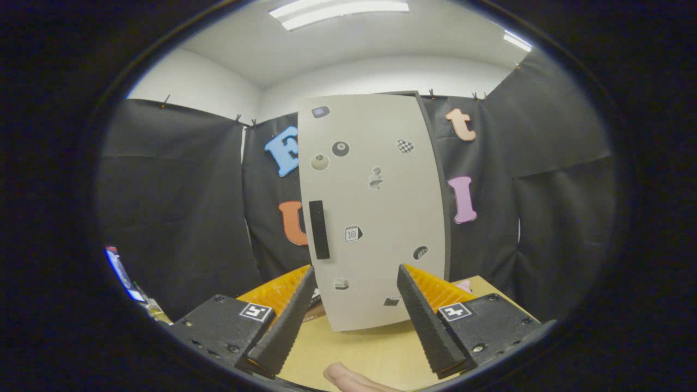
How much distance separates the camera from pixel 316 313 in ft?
1.41

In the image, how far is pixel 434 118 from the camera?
1021 millimetres

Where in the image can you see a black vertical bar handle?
(319, 229)

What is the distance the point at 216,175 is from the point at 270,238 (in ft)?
1.89

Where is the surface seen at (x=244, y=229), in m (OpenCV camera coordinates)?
(-0.688, 0.190, 0.962)

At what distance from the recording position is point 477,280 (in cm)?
75.9

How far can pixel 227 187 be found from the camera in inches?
35.72

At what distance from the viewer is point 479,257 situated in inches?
37.39

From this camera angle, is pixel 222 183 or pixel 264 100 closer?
pixel 222 183

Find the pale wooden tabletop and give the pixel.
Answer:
(359, 348)

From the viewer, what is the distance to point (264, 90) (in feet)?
4.84

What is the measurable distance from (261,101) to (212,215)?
1.55m

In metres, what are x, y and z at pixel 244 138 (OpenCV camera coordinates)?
(-0.790, -0.539, 1.033)

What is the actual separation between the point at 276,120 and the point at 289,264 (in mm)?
1098

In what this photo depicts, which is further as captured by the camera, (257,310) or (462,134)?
(462,134)

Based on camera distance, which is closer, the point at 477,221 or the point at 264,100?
the point at 477,221

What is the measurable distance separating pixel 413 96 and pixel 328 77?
1.36 meters

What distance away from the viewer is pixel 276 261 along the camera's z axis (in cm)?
99.6

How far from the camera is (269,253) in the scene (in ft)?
3.26
